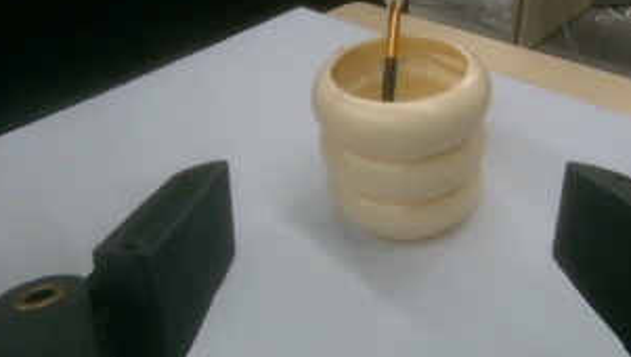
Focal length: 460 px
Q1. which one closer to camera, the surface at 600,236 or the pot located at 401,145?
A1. Should be the surface at 600,236.

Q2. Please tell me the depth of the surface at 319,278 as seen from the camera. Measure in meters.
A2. Roughly 0.275 m.

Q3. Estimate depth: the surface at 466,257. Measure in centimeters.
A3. 26.9 cm or so.

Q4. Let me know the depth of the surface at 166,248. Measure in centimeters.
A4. It's 7.0 cm away.

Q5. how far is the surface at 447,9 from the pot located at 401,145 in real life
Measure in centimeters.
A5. Best guess: 234.0 cm.

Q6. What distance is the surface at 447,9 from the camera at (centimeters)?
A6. Looks like 230.2 cm.

